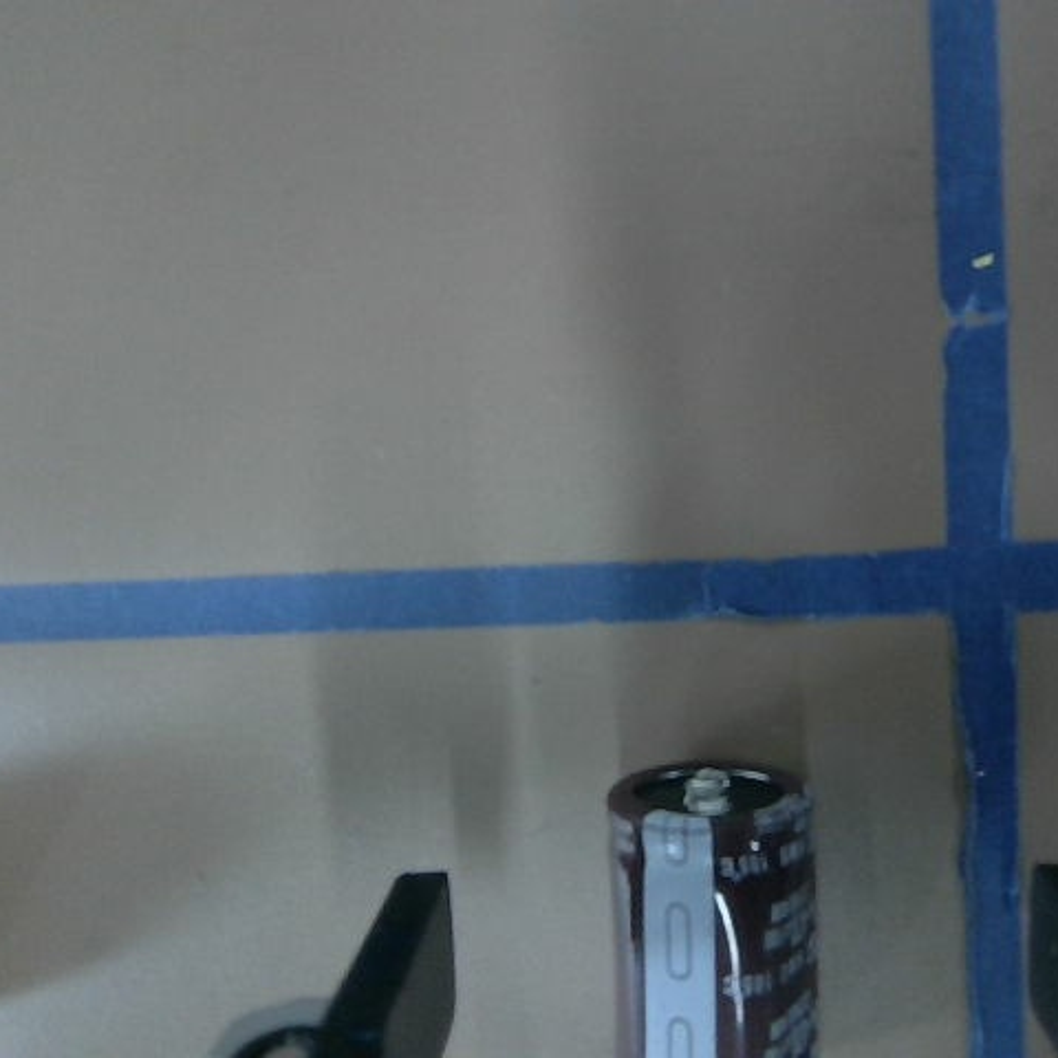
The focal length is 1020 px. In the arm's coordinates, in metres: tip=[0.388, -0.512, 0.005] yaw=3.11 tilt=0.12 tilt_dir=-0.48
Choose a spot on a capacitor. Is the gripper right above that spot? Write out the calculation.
Capacitor: pixel (710, 913)
Spot straight below the gripper: (733, 898)
Error right in the picture ≈ -0.002 m
Error up in the picture ≈ 0.009 m
Picture right, in the arm's axes = (cos(yaw), sin(yaw)) = (cos(3.11), sin(3.11)) = (-1.000, 0.032)
Picture up, in the arm's axes = (-sin(yaw), cos(yaw)) = (-0.032, -1.000)
Move = error right · picture right + error up · picture up = -0.002 · (-1.000, 0.032) + 0.009 · (-0.032, -1.000) = (0.002, -0.009) m
New position = tip + move = (0.388, -0.512) + (0.002, -0.009) = (0.390, -0.521) m
Length of the move = √(0.002² + (-0.009)²) = 0.009 m
Lined up (within 0.02 m)? 0.009 < 0.02, so yes
